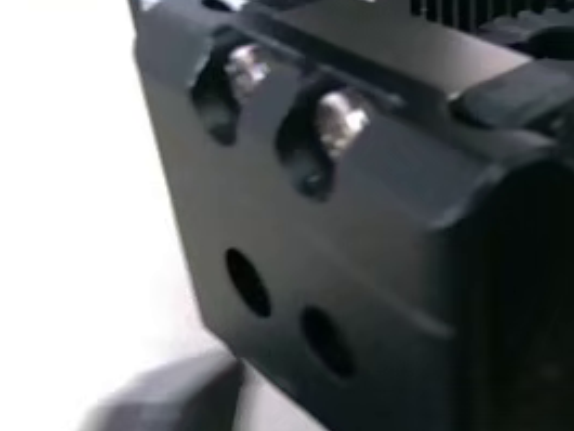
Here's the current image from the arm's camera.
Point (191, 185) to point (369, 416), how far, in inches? 0.9 inches
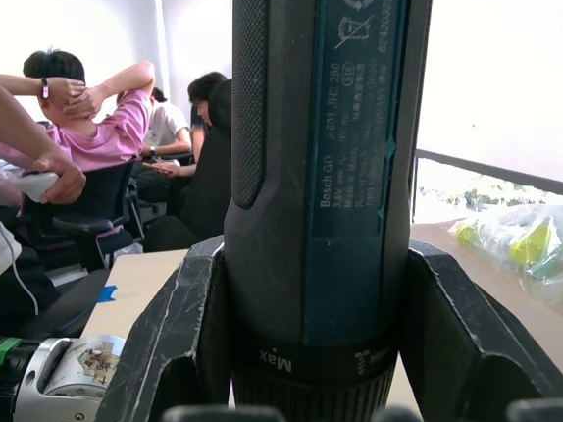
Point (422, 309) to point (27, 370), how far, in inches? 10.8 inches
